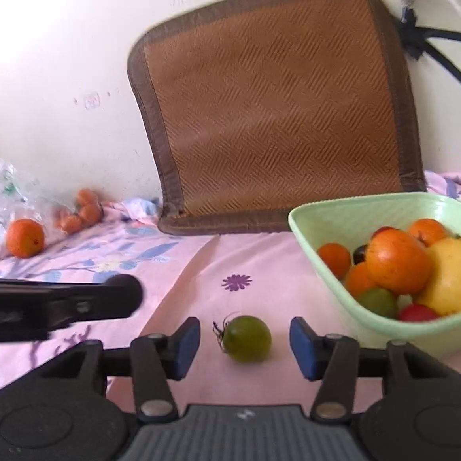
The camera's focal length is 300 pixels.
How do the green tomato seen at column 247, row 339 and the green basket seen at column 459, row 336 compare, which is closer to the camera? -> the green basket
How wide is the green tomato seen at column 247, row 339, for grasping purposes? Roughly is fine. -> 3 centimeters
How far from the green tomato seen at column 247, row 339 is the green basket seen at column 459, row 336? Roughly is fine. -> 12 centimeters
